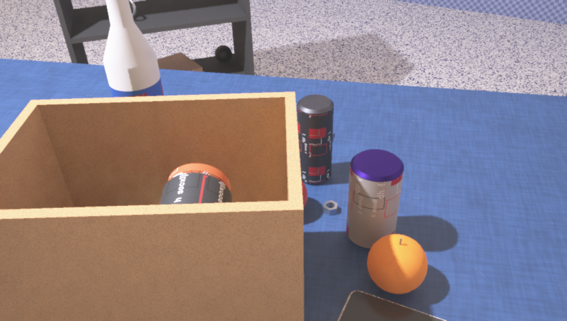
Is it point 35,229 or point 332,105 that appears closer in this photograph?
point 35,229

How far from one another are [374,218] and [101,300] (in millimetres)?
333

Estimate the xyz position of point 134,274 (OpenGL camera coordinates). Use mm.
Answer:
(-134, -102, -453)

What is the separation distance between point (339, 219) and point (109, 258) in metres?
0.36

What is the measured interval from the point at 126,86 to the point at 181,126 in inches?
7.61

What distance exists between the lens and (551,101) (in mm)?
970

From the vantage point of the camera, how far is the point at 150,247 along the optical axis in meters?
0.43

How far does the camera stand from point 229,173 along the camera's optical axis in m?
0.62

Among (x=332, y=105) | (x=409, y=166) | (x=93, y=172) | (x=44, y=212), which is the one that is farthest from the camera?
(x=409, y=166)

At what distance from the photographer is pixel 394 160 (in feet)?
2.06

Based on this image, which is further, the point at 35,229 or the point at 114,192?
the point at 114,192

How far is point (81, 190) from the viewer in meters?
0.64

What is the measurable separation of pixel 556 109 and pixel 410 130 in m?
0.29

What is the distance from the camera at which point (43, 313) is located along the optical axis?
0.48 m

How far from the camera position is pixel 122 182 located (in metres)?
0.63

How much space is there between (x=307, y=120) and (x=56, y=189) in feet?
1.11

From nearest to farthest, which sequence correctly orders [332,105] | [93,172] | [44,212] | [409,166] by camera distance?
1. [44,212]
2. [93,172]
3. [332,105]
4. [409,166]

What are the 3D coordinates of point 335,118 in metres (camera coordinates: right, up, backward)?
(0.098, 0.078, -0.941)

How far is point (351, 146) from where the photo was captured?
2.841 ft

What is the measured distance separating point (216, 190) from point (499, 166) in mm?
502

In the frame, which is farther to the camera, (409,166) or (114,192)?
(409,166)

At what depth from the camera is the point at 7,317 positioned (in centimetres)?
48.6

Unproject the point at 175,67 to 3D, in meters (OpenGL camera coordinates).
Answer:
(-0.396, 0.342, -1.846)
